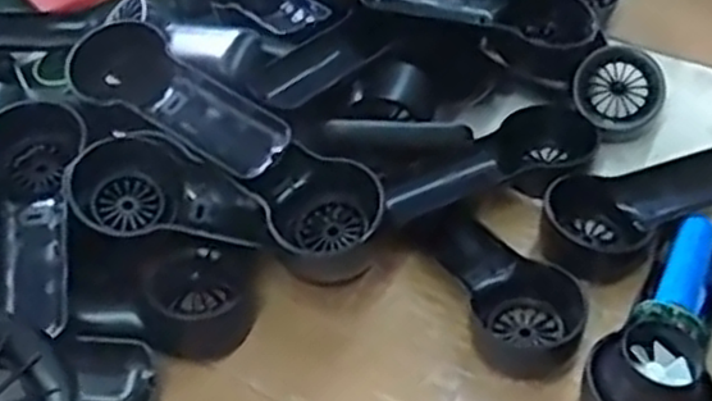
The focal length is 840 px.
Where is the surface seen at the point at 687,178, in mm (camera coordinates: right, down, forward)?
(209, -14, 529)

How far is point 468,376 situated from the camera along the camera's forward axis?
45.9cm

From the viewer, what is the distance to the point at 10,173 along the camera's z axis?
49.8cm

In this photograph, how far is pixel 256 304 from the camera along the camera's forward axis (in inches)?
19.02

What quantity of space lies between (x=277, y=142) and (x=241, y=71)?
0.189 ft

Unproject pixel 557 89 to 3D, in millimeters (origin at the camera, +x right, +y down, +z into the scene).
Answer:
(135, -75, 560)

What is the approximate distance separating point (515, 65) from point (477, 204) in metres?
0.10

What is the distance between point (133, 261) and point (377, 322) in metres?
0.14

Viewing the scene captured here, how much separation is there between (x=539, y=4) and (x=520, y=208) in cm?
13.8

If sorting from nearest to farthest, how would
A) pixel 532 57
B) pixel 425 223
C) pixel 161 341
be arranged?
pixel 161 341, pixel 425 223, pixel 532 57

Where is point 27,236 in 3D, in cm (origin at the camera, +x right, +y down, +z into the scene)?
(-17.8, 1.9, 46.3)

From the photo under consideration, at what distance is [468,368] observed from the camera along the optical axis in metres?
0.46

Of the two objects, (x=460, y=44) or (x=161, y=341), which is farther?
(x=460, y=44)

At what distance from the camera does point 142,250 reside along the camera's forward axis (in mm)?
475

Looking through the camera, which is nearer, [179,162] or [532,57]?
[179,162]

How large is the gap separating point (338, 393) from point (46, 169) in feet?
0.70

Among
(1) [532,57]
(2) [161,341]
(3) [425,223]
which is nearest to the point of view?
(2) [161,341]

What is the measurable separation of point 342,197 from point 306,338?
81mm

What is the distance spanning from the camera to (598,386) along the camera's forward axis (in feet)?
1.35

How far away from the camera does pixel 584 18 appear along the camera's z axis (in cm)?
54.8

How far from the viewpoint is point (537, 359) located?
1.429 ft

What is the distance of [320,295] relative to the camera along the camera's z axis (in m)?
0.49

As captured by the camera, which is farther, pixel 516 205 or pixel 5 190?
pixel 516 205
